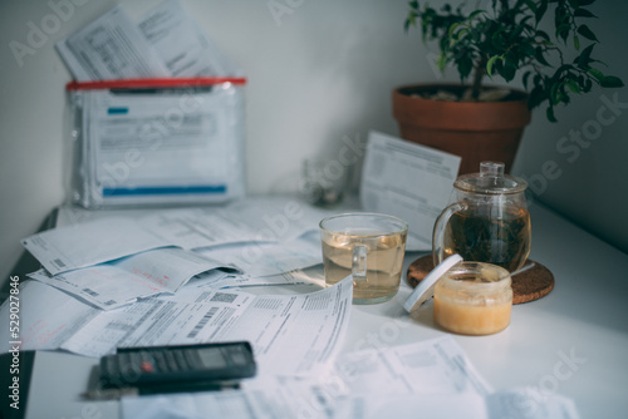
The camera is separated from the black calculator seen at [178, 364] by 85.4 cm.
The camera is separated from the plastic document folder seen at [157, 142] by 129.2 cm.
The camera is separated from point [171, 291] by 100.6 cm.
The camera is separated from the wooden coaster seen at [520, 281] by 103.1 cm.
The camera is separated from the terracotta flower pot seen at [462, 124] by 116.0 cm.
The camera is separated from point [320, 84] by 134.1 cm.
